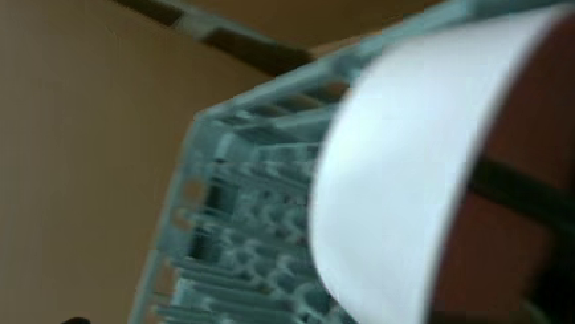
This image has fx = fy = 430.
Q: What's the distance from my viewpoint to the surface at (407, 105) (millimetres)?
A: 120
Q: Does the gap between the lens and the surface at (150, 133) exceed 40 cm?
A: Yes.
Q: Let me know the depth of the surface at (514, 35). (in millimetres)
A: 109
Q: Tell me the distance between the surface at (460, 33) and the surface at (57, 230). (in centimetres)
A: 60.9
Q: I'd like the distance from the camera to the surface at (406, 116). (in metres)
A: 0.119
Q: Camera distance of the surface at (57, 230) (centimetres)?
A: 59.6
